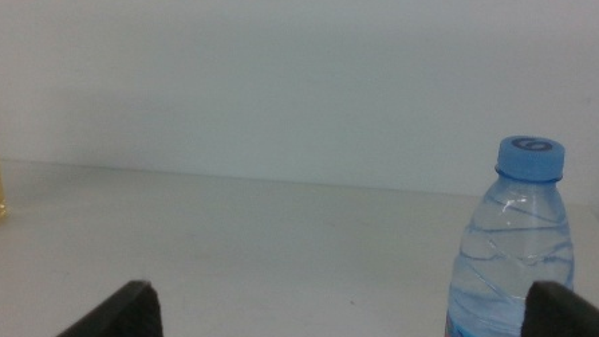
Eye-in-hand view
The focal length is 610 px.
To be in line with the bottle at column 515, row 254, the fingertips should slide 96mm to the right.
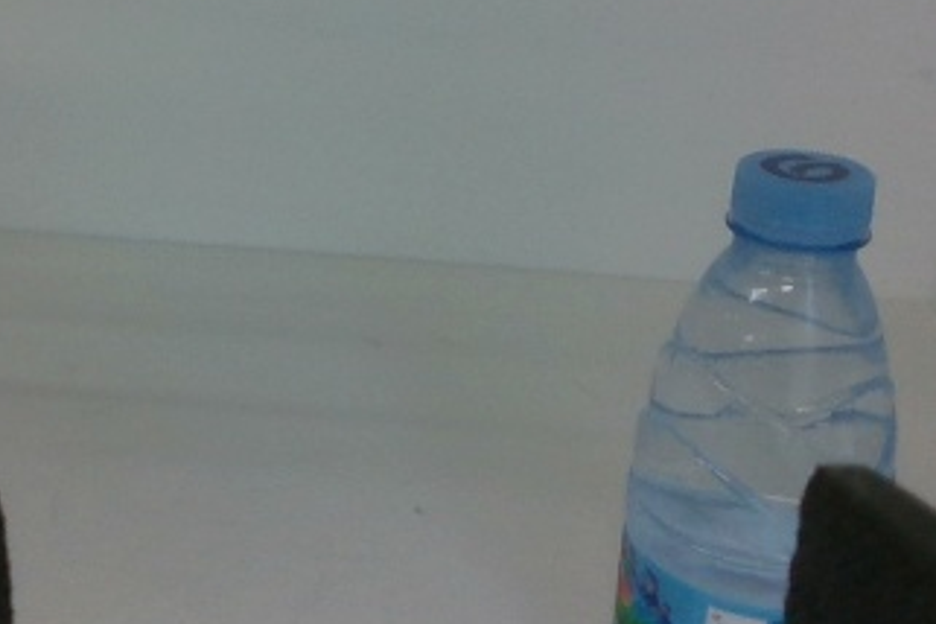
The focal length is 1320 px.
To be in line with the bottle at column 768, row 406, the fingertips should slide 94mm to the right.
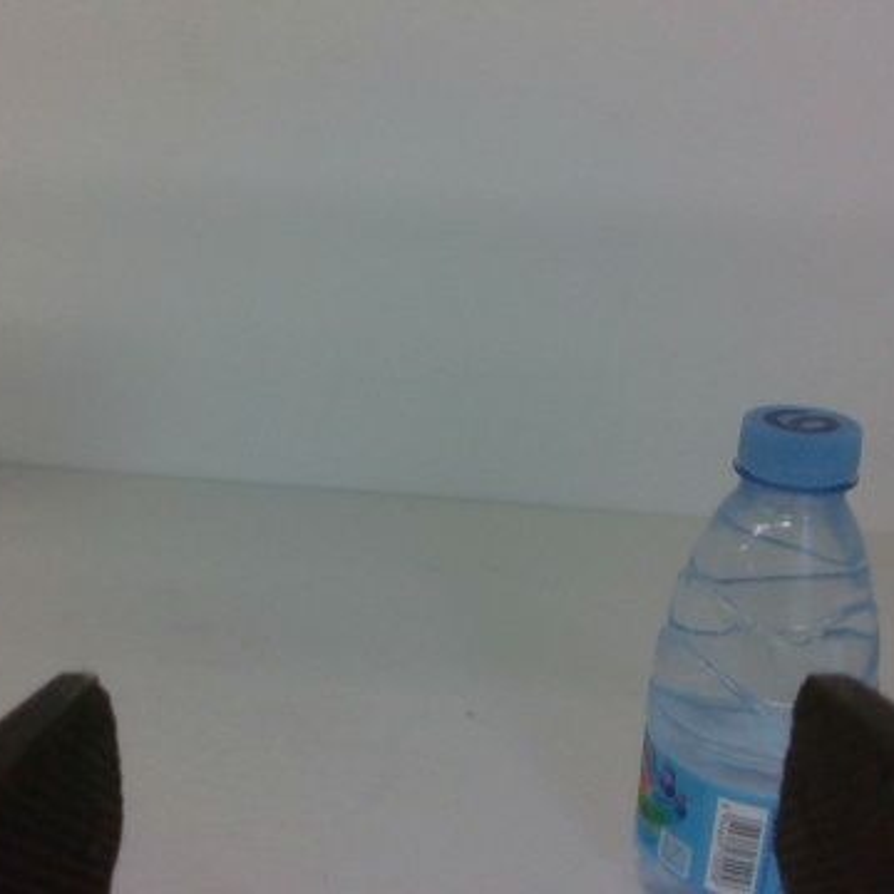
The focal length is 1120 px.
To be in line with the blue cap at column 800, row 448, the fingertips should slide 100mm to the right.
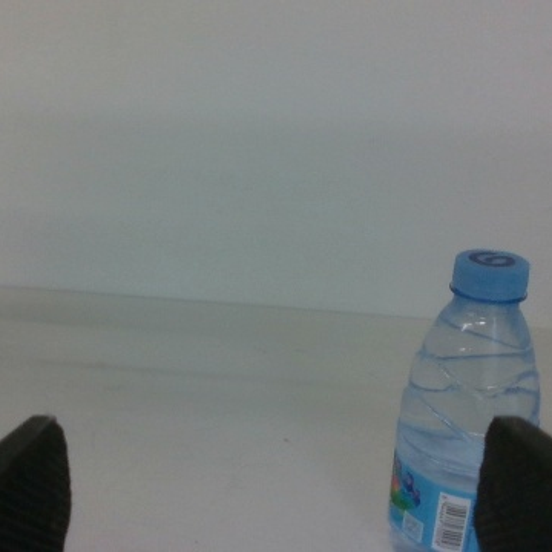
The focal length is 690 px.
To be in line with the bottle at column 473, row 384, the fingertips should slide 96mm to the right.
